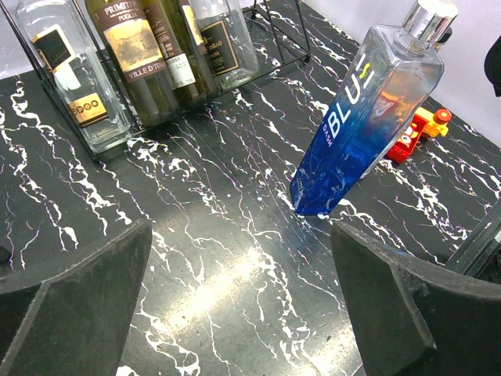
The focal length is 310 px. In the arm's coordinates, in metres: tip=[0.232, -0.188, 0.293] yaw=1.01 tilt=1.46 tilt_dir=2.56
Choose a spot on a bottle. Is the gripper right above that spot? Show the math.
Bottle: pixel (395, 70)
Where the gripper would land: (207, 326)
Error right in the image ≈ 0.132 m
Error up in the image ≈ 0.158 m
Image right, in the arm's axes = (cos(yaw), sin(yaw)) = (cos(1.01), sin(1.01)) = (0.532, 0.847)
Image up, in the arm's axes = (-sin(yaw), cos(yaw)) = (-0.847, 0.532)
Move = error right × image right + error up × image up = 0.132 × (0.532, 0.847) + 0.158 × (-0.847, 0.532) = (-0.064, 0.196) m
Goal = tip + move = (0.232, -0.188) + (-0.064, 0.196) = (0.168, 0.008) m
Length of the move = √((-0.064)² + 0.196²) = 0.206 m
Lined up (within 0.02 m)? 0.206 ≥ 0.02, so no
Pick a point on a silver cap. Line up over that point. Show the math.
Silver cap: pixel (428, 19)
Where the gripper would land: (207, 326)
Error right in the image ≈ 0.141 m
Error up in the image ≈ 0.171 m
Image right, in the arm's axes = (cos(yaw), sin(yaw)) = (cos(1.01), sin(1.01)) = (0.532, 0.847)
Image up, in the arm's axes = (-sin(yaw), cos(yaw)) = (-0.847, 0.532)
Move = error right × image right + error up × image up = 0.141 × (0.532, 0.847) + 0.171 × (-0.847, 0.532) = (-0.070, 0.210) m
Goal = tip + move = (0.232, -0.188) + (-0.070, 0.210) = (0.162, 0.022) m
Length of the move = √((-0.070)² + 0.210²) = 0.221 m
Lined up before the move (within 0.02 m)? 0.221 ≥ 0.02, so no
